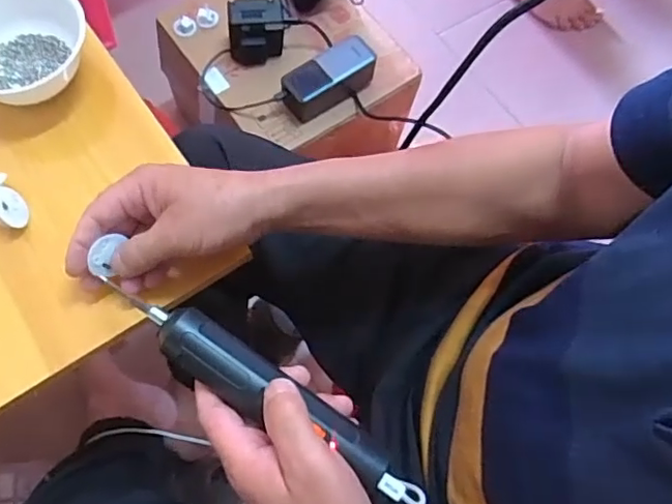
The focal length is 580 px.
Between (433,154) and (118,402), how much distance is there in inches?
21.40

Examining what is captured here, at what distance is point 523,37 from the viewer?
3.832 ft

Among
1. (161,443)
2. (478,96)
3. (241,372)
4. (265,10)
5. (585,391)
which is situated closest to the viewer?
(585,391)

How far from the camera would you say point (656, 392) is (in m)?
0.278

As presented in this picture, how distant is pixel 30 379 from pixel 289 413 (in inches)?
7.91

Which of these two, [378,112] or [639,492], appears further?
[378,112]

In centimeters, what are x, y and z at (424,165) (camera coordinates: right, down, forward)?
(5.9, -6.0, 41.1)

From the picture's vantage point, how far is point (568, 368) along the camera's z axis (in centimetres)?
33.5

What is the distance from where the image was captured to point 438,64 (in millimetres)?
1160

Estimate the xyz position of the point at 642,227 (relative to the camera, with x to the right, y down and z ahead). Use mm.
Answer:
(163, -14, 333)

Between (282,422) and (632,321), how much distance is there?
7.35 inches

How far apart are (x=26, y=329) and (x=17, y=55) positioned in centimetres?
24.2

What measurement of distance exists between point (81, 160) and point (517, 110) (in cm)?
94.4

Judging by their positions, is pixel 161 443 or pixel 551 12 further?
pixel 551 12

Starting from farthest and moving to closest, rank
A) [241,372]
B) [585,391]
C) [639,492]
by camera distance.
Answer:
[241,372], [585,391], [639,492]

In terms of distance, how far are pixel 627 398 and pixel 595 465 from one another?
39mm

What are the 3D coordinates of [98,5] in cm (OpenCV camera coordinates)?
(-42.8, -44.2, 100.4)

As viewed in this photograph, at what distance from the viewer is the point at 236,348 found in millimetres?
362

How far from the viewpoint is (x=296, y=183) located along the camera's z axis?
1.276ft

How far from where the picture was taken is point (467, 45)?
1190 mm

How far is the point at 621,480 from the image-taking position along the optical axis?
0.288 meters

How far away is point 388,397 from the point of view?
485 mm

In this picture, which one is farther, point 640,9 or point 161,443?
point 640,9
